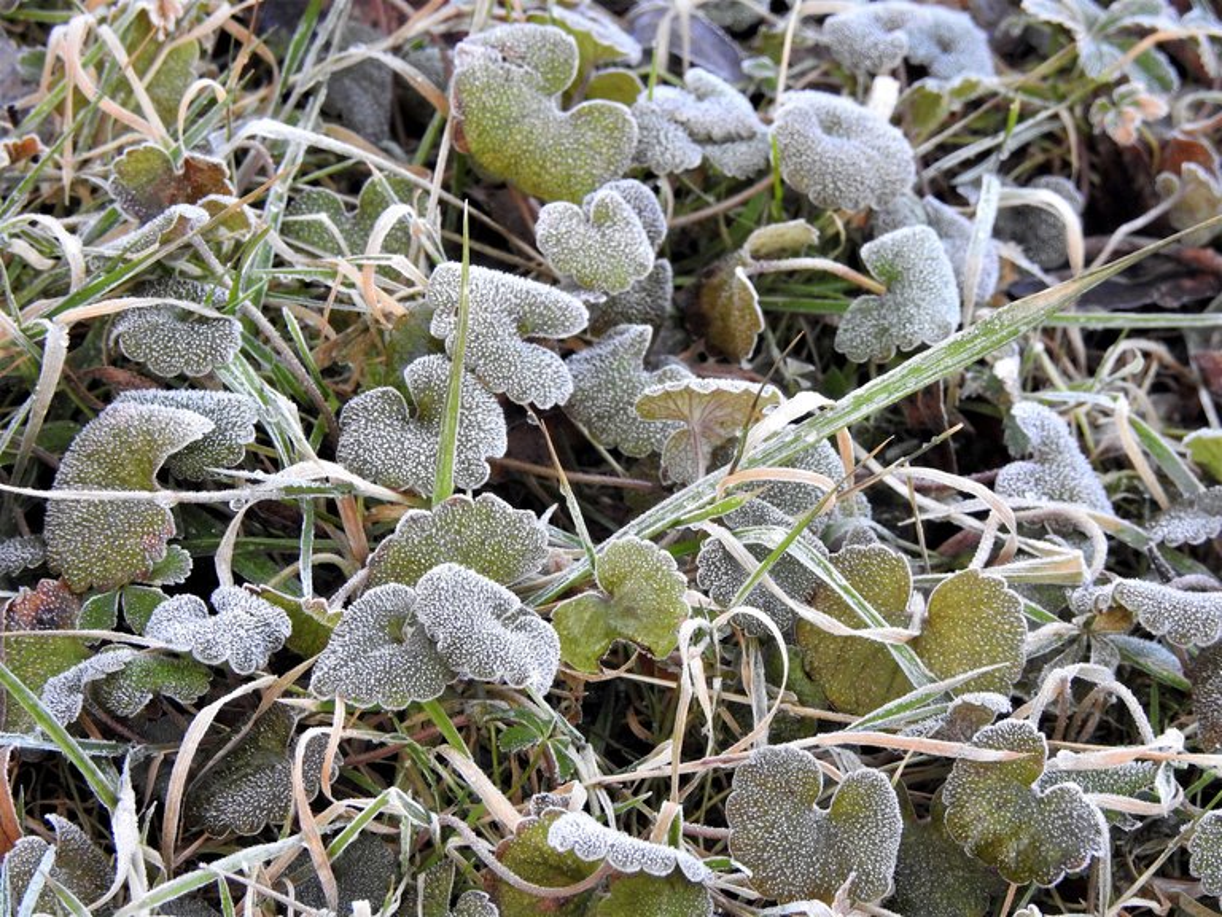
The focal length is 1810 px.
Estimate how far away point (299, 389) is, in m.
0.287
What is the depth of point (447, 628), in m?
0.248
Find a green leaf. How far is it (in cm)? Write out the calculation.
Location: (462, 542)
Edge pixels: (374, 551), (546, 532)
Span in pixels = sqrt((546 - 374)**2 + (551 - 532)**2) = 173 px
True span ~ 2.5 cm
Distance = focal length * true span / span in pixels = 1810 * 2.5 / 173 = 26.2 cm
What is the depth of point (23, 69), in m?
0.319
